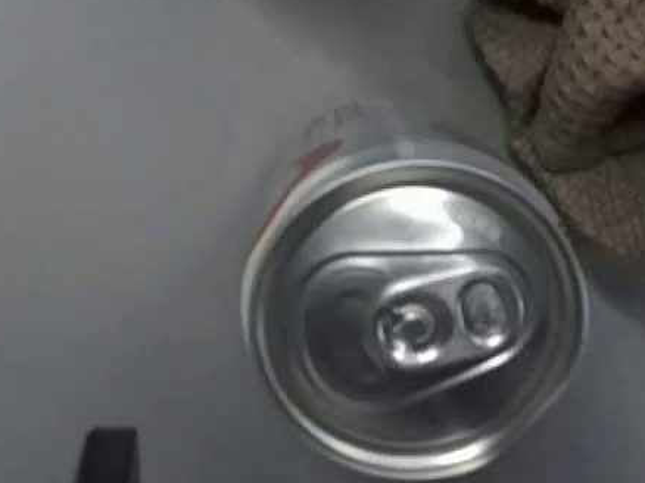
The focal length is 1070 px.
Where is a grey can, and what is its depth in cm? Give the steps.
Pixel: (416, 295)
Opposite edges: (261, 229), (565, 384)
Apparent size = sqrt((565 - 261)**2 + (384 - 229)**2) = 341 px
Actual size ~ 5.6 cm
Depth = focal length * actual size / apparent size = 1070 * 5.6 / 341 = 17.6 cm
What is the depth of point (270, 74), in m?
0.265
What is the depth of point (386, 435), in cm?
18.2
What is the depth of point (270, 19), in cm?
26.1
